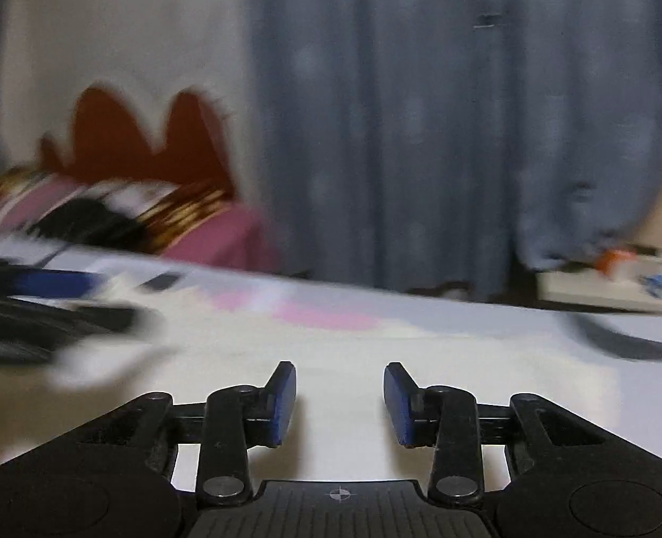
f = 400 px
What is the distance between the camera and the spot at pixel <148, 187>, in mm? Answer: Roughly 1240 mm.
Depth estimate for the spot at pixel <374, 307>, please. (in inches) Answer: Roughly 10.2 in.
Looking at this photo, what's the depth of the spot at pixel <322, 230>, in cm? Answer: Roughly 117.6 cm.
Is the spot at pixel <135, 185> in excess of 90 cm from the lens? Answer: Yes.
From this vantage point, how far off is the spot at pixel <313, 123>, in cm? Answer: Roughly 103.3 cm.
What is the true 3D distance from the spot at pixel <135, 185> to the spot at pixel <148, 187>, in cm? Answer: Roughly 4.7 cm.
